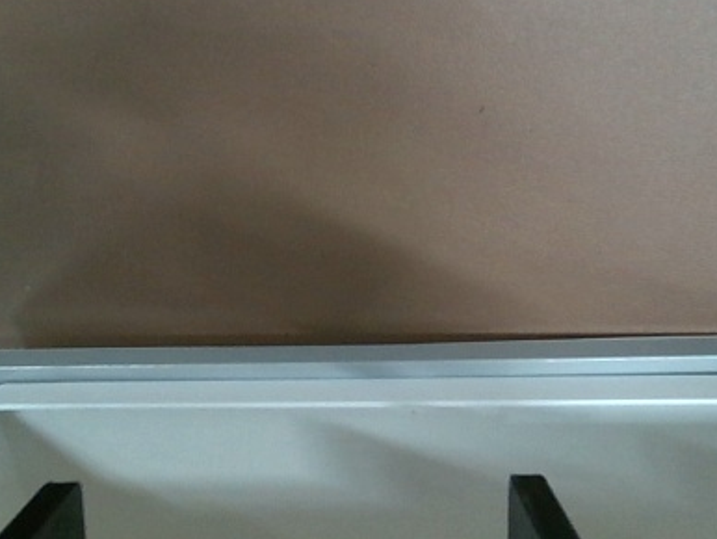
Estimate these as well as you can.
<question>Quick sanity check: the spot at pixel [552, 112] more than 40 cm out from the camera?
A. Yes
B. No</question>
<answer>B</answer>
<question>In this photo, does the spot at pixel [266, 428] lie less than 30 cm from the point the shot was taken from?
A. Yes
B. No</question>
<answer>A</answer>
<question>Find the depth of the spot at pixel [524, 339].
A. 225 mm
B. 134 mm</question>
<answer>A</answer>
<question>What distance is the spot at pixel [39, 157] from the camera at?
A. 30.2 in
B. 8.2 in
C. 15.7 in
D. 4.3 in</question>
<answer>B</answer>
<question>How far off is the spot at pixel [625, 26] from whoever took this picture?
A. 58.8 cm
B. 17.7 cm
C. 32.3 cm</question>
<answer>B</answer>
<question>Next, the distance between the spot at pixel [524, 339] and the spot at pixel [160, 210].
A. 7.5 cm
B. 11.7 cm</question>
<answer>B</answer>
